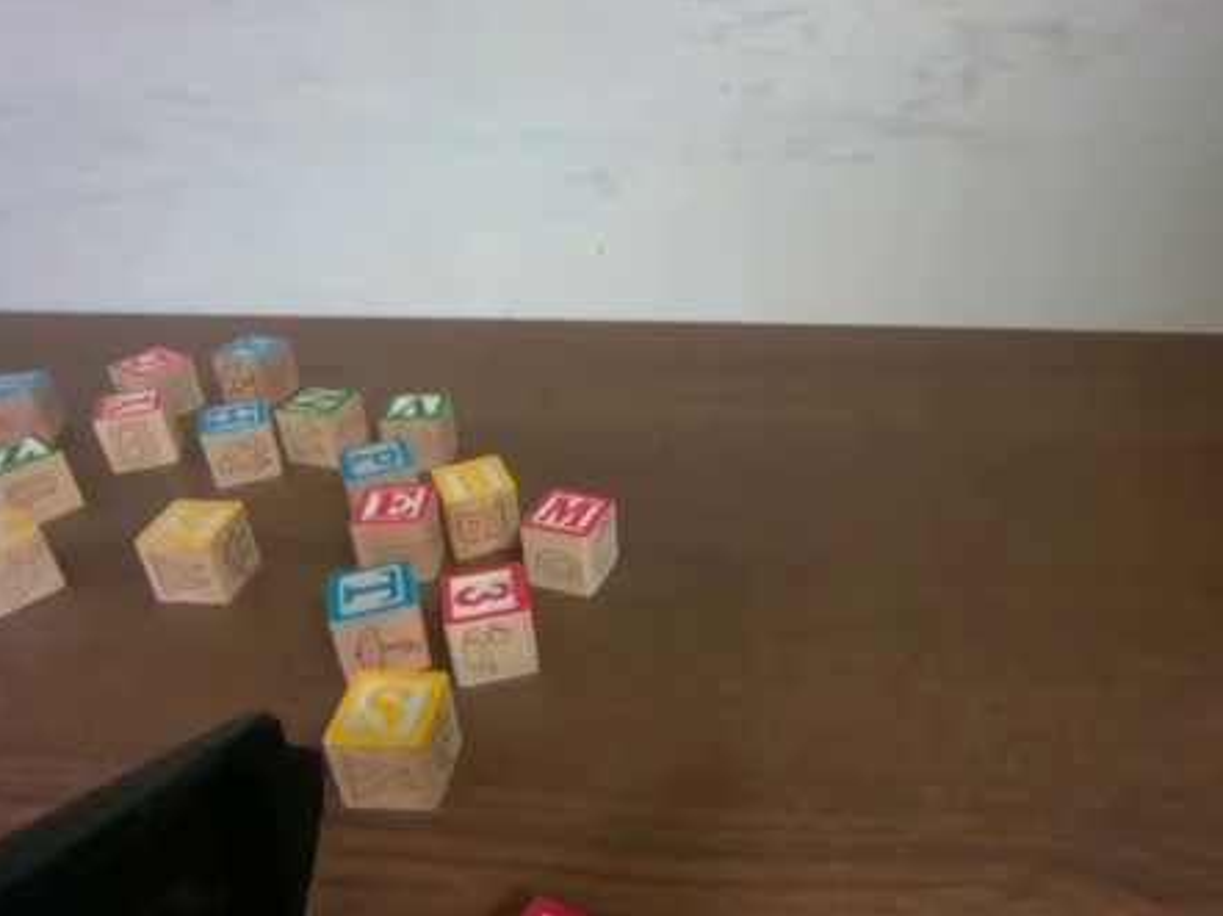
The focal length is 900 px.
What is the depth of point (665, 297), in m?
0.627
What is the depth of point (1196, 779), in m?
0.300
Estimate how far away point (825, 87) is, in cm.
55.6
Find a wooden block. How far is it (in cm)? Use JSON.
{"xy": [394, 737], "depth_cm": 27.2}
